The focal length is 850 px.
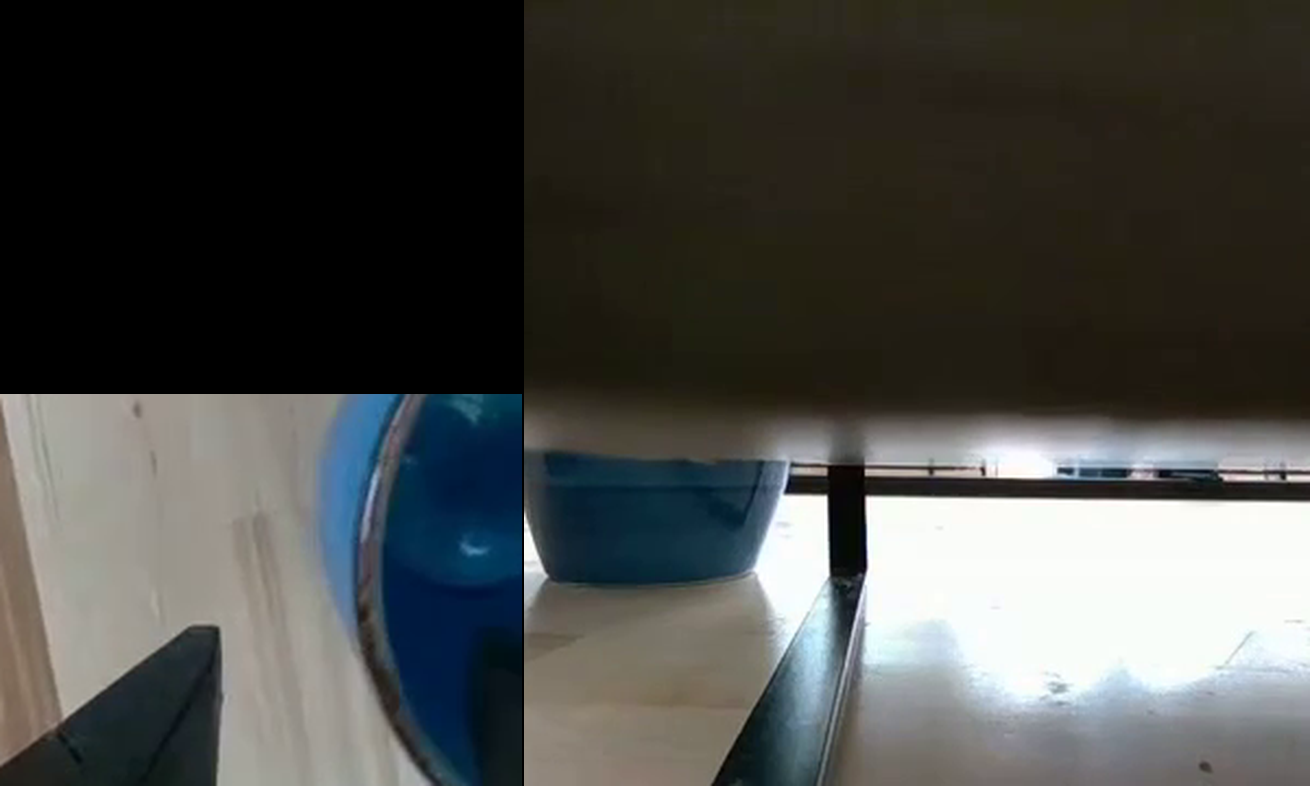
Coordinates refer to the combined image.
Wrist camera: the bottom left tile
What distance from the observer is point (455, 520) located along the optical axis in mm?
191

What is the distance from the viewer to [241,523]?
0.203 meters

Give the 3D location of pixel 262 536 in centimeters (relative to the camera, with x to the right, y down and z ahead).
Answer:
(0.0, -1.3, 20.4)

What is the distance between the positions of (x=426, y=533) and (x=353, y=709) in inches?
2.00

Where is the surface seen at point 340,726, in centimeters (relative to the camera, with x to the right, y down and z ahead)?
(2.0, 3.4, 21.6)

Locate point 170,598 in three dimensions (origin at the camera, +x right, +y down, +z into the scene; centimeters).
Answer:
(-2.2, 0.2, 20.6)

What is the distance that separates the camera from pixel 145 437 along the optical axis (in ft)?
0.646

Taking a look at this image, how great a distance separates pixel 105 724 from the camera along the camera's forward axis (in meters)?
0.078

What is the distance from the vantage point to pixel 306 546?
20.5cm

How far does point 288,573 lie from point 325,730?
0.041m

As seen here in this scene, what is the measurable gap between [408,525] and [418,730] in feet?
0.309

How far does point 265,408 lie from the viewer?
19.7 centimetres

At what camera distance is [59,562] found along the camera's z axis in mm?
202

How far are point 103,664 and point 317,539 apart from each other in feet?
0.198

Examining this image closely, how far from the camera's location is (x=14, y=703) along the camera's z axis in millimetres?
210

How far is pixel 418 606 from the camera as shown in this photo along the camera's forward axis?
0.179 metres
